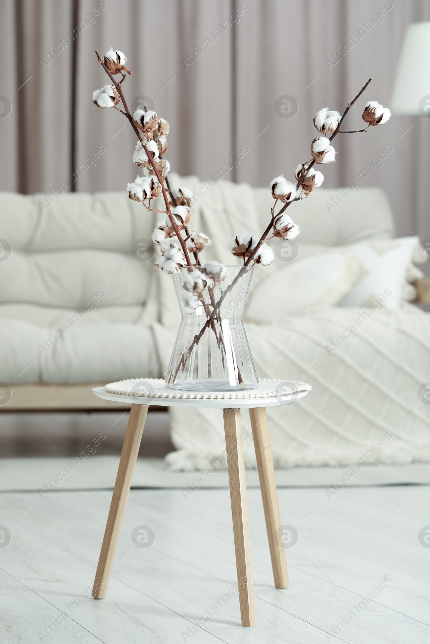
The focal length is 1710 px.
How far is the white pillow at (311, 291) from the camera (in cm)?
462.5
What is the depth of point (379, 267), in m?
4.642
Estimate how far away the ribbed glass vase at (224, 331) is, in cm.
301.7
